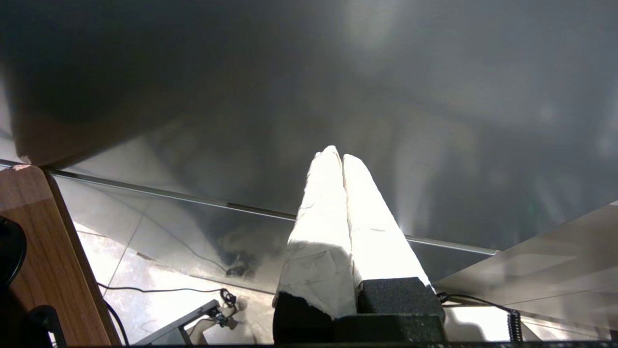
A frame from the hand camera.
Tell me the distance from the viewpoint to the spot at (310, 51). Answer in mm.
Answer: Approximately 142 mm.
